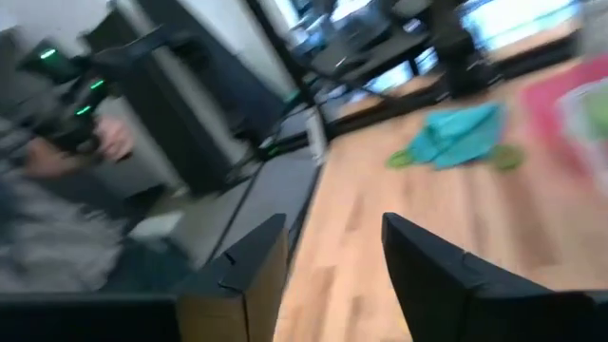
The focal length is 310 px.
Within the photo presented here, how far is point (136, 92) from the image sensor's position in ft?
8.916

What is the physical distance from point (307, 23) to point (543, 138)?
10.279 ft

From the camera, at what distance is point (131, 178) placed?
153.36 inches

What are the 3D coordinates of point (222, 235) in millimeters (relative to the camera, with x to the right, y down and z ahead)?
(-699, 509, 2475)

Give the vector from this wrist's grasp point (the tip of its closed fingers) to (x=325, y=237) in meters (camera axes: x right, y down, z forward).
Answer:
(0.020, 0.109, 0.485)

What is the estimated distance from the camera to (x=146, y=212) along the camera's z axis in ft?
12.245

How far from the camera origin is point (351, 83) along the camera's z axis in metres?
0.770

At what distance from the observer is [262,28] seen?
70.7cm

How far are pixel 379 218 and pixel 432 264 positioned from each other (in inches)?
19.80

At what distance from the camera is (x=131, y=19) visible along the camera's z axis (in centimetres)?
246.9

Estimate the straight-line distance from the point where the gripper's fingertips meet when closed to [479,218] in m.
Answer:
0.425

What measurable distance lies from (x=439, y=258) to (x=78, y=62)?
2.622ft

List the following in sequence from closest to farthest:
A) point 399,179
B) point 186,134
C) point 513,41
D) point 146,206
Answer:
point 399,179
point 513,41
point 186,134
point 146,206

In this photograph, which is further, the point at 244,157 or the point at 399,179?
the point at 244,157

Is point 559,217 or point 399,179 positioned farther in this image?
point 399,179

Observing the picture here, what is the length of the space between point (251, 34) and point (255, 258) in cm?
368.1

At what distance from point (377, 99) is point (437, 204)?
0.360 metres

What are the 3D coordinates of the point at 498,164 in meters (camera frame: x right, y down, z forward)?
(0.313, -0.012, 0.508)

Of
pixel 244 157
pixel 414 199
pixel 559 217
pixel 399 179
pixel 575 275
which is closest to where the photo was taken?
pixel 575 275

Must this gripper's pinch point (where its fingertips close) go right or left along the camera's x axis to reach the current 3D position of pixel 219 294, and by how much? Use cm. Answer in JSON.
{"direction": "left", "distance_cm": 2.7}

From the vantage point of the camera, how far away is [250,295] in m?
0.061

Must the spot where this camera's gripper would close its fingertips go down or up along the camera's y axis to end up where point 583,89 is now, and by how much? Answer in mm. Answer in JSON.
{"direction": "up", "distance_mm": 109}

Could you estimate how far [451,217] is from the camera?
483 millimetres

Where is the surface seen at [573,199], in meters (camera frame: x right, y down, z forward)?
(0.350, 0.036, 0.405)

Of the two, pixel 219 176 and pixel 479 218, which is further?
pixel 219 176

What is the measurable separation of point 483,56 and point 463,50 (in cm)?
7.2

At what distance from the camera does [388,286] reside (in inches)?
17.76
